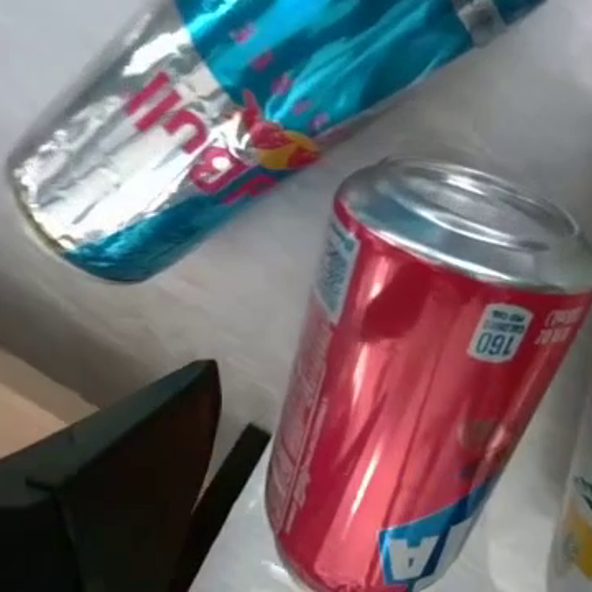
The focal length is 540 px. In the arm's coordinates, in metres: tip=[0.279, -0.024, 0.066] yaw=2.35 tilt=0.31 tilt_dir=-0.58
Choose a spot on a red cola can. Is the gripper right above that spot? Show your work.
Red cola can: pixel (415, 395)
Where the gripper would land: (416, 382)
Offset right in the image ≈ -0.001 m
Offset up in the image ≈ -0.004 m
Image right, in the arm's axes = (cos(yaw), sin(yaw)) = (cos(2.35), sin(2.35)) = (-0.703, 0.711)
Image up, in the arm's axes = (-sin(yaw), cos(yaw)) = (-0.711, -0.703)
Move = offset right × image right + offset up × image up = -0.001 × (-0.703, 0.711) + (-0.004) × (-0.711, -0.703) = (0.004, 0.002) m
Target = tip + move = (0.279, -0.024) + (0.004, 0.002) = (0.283, -0.022) m
Length of the move = √(0.004² + 0.002²) = 0.004 m
Lined up (within 0.02 m)? 0.004 < 0.02, so yes
